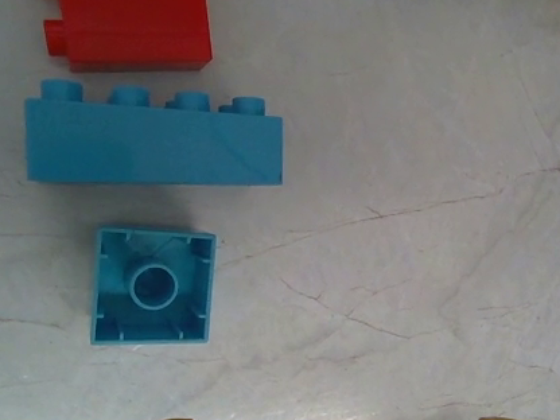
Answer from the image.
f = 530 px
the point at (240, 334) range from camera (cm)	18.1
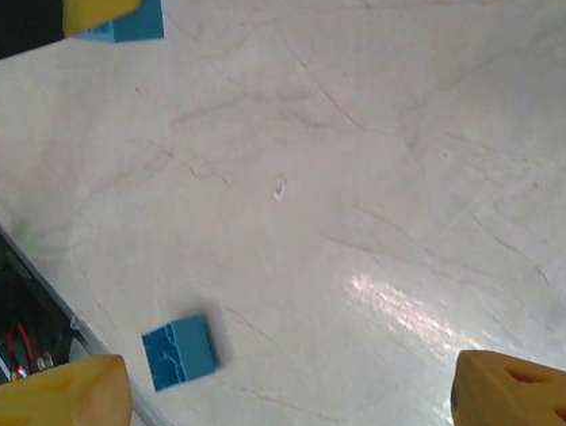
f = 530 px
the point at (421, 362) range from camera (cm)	20.9
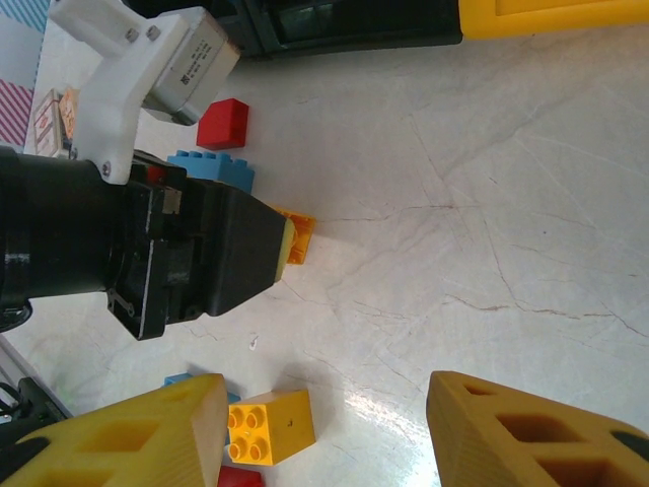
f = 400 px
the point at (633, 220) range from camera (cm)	15.9
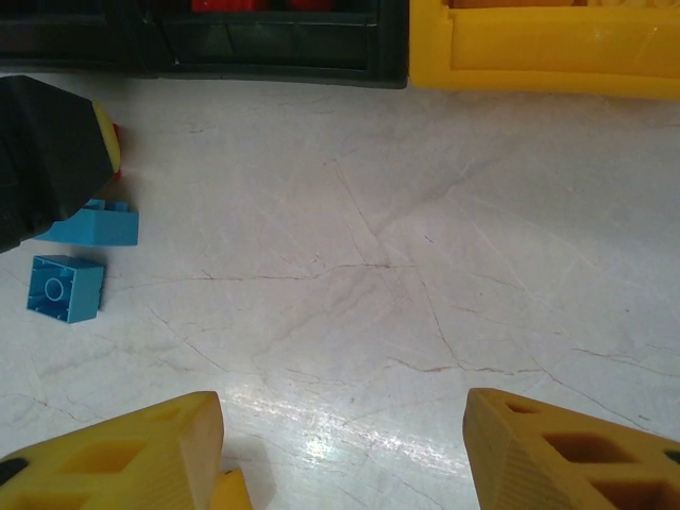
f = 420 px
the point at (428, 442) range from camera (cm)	19.9
